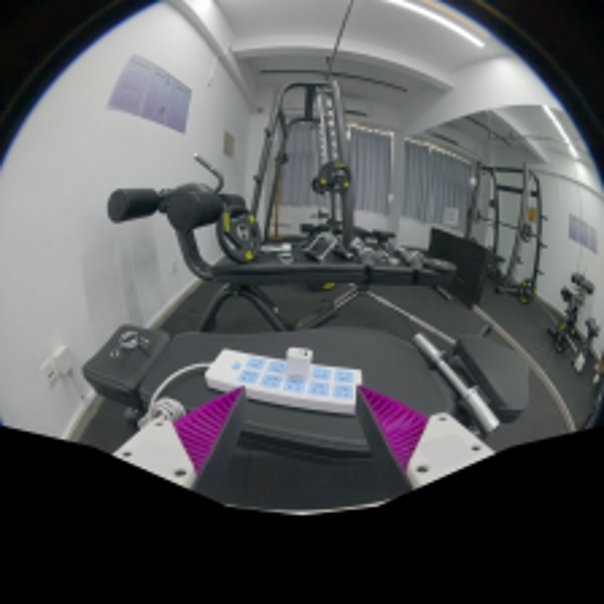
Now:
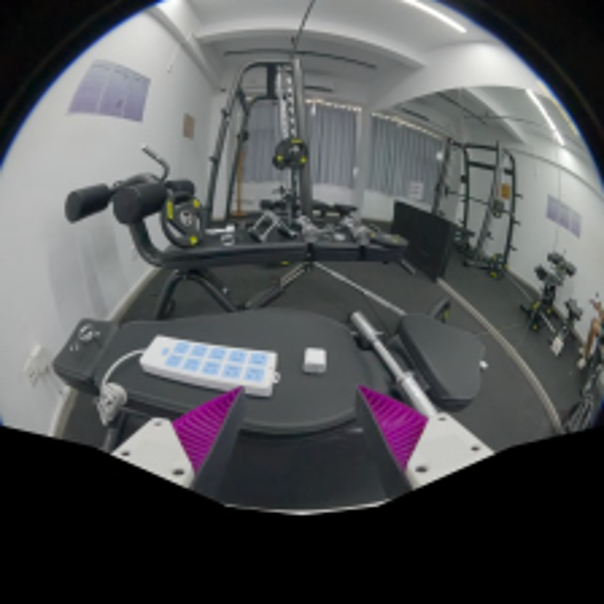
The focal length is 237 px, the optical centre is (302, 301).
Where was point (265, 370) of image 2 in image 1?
[353, 387]
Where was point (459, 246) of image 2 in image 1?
[490, 273]
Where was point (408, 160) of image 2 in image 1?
[440, 186]
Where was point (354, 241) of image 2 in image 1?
[408, 265]
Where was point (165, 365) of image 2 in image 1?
[238, 381]
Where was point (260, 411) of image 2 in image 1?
[349, 428]
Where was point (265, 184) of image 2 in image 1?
[303, 209]
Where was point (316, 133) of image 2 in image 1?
[352, 158]
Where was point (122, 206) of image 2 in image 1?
[179, 210]
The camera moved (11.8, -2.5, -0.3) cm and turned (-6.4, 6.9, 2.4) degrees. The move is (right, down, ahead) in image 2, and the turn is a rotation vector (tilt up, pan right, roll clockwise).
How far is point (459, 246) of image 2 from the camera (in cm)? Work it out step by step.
Match in image 1: (490, 273)
Lens distortion: too large to triangulate
Depth by eye ≈ 375.6 cm
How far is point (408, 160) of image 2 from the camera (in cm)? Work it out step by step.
Match in image 1: (440, 186)
Lens distortion: too large to triangulate
Depth by eye ≈ 415.0 cm
